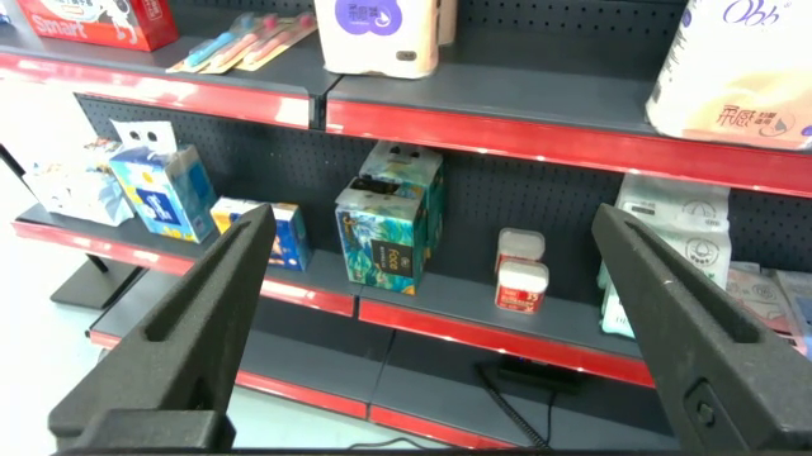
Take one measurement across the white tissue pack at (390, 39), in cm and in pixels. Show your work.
Physical size ≈ 14.9 cm
Edge pixels: (321, 39), (438, 39)
Size in pixels = 438 − 321 = 117 px
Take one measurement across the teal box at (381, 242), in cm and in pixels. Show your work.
Physical size ≈ 19.3 cm
Edge pixels: (381, 181), (381, 286)
Size in pixels = 286 − 181 = 105 px
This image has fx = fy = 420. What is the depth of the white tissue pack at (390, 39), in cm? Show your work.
Depth = focal length × physical size ÷ size in pixels = 420 × 14.9 ÷ 117 = 53.5 cm
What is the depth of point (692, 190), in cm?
72.6
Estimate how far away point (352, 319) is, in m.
1.110
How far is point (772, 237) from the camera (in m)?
0.760
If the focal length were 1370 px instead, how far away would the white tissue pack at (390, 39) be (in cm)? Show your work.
Depth = focal length × physical size ÷ size in pixels = 1370 × 14.9 ÷ 117 = 174.5 cm
